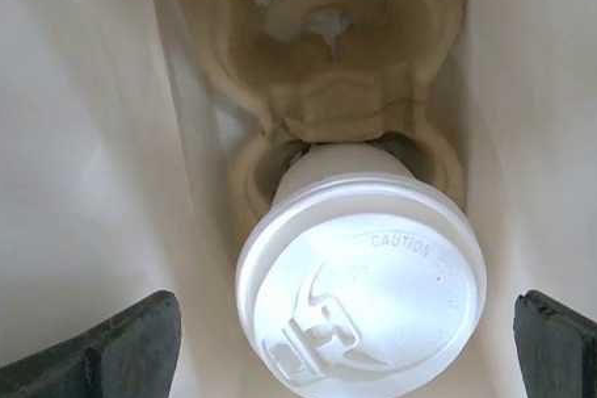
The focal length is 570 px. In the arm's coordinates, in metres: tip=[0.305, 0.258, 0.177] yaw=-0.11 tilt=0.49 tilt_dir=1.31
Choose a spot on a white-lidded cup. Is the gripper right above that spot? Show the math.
White-lidded cup: pixel (360, 283)
Going straight down, the gripper lands at: (338, 242)
Gap right in the image ≈ 0.008 m
Gap up in the image ≈ -0.015 m
Image right, in the arm's axes = (cos(yaw), sin(yaw)) = (cos(-0.11), sin(-0.11)) = (0.994, -0.110)
Image up, in the arm's axes = (-sin(yaw), cos(yaw)) = (0.110, 0.994)
Move = gap right · image right + gap up · image up = 0.008 · (0.994, -0.110) + (-0.015) · (0.110, 0.994) = (0.006, -0.016) m
Goal = tip + move = (0.305, 0.258) + (0.006, -0.016) = (0.311, 0.242) m
Distance to move = √(0.006² + (-0.016)²) = 0.017 m
Lined up (within 0.02 m)? 0.017 < 0.02, so yes
